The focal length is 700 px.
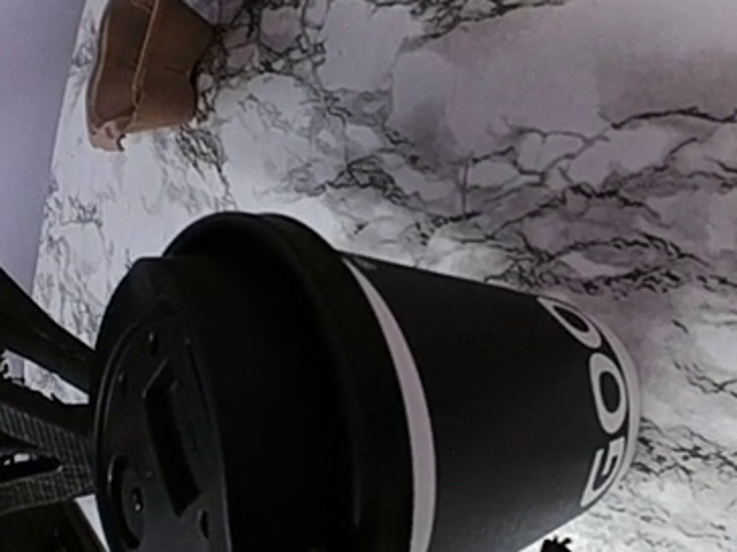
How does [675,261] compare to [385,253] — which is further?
[385,253]

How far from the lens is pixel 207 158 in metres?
0.367

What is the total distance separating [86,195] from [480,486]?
0.494 meters

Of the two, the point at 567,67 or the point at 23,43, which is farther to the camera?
the point at 23,43

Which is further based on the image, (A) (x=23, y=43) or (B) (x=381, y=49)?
(A) (x=23, y=43)

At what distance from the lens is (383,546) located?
3.91 inches

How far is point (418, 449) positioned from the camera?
10.7cm

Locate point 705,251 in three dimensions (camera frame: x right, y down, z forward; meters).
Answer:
(0.086, -0.005, 0.164)

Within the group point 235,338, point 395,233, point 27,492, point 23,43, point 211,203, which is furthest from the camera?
point 23,43

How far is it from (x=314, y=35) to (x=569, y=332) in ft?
0.668

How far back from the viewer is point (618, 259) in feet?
0.603

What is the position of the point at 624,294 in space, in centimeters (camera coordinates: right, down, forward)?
(6.9, 0.5, 18.1)

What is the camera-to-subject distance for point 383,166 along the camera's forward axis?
10.18 inches

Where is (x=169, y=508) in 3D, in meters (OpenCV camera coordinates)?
(-0.036, 0.041, 0.116)

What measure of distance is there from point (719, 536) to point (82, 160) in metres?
0.538

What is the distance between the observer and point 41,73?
63.2 cm

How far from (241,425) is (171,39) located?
0.307m

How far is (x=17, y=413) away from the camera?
0.143 meters

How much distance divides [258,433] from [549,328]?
0.236 feet

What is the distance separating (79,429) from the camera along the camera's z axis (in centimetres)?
14.7

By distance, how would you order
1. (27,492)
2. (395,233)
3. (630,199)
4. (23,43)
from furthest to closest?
(23,43) → (395,233) → (630,199) → (27,492)

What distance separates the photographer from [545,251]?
7.95 inches
